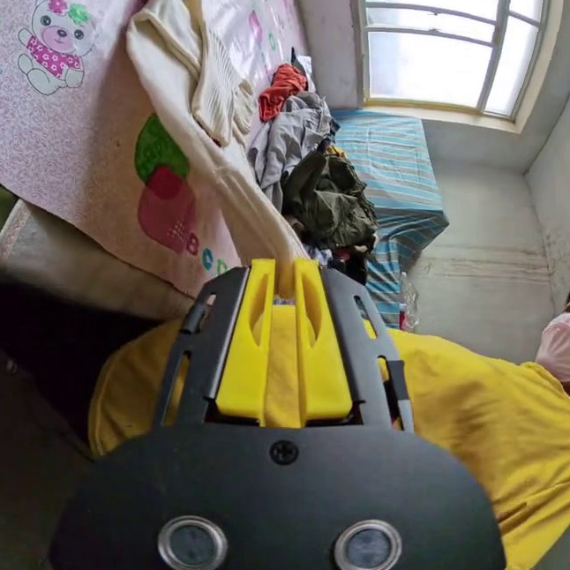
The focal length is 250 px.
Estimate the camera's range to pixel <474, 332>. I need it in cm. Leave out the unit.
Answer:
198.9
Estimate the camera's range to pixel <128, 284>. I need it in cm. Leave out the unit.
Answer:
30.0
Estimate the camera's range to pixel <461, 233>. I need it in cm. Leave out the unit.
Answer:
222.0
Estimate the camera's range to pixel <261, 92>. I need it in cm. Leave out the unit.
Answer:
69.7
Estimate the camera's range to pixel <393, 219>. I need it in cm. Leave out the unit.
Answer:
166.2
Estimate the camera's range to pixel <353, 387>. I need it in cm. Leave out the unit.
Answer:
7.0
